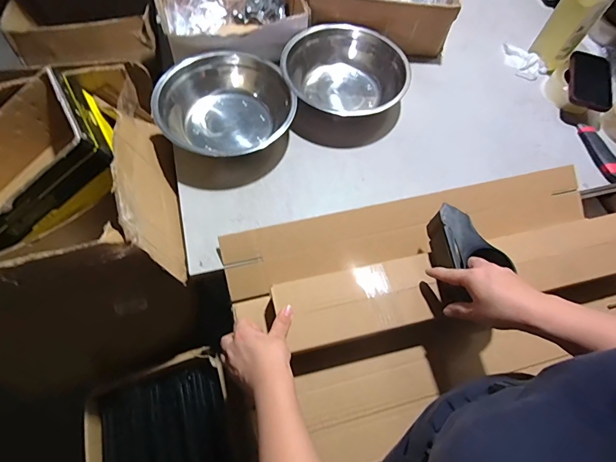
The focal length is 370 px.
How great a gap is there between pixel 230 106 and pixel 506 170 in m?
0.570

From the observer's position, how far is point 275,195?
0.671 m

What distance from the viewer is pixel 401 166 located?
2.428 ft

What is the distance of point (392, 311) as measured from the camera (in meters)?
0.561

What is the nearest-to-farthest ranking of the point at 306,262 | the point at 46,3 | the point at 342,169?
the point at 306,262, the point at 342,169, the point at 46,3

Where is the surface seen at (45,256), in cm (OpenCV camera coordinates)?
(-31.3, 3.0, 44.7)

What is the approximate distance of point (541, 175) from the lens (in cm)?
70.7

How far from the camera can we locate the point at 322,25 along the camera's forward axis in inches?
30.79

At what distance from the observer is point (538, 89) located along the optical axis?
844mm

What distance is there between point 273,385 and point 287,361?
0.037 meters

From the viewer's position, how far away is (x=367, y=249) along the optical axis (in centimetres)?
65.5

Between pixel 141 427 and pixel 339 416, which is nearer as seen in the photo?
pixel 339 416

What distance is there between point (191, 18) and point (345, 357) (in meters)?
0.799

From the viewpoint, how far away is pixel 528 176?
2.289 ft

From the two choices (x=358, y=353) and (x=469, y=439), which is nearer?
(x=469, y=439)

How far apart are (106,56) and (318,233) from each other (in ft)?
2.447

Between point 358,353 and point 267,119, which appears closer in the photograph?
point 358,353

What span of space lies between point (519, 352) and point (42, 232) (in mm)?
763

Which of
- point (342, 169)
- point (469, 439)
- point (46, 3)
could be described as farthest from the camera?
point (46, 3)

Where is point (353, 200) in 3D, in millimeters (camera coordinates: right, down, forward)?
(83, -56, 680)

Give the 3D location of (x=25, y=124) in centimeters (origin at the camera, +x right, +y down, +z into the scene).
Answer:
(-49.8, -18.8, 66.0)

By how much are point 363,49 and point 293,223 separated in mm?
447

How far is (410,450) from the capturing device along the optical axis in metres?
0.461
